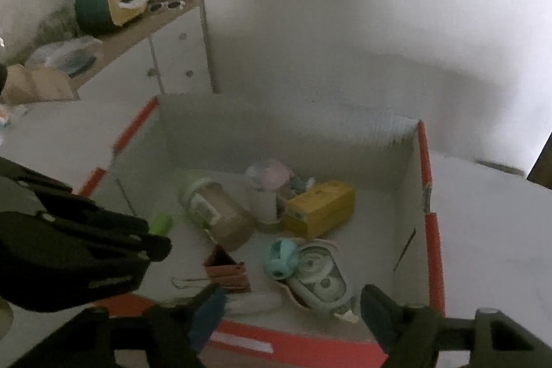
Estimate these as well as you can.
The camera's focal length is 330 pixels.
- Not the length, the width: how wide is the pale blue oval gadget at (282, 256), in centimetres?
- 2.8 cm
- Please tell me the depth of the pale blue oval gadget at (282, 256) as seen from the camera. (Unit: centimetres)
- 26.0 cm
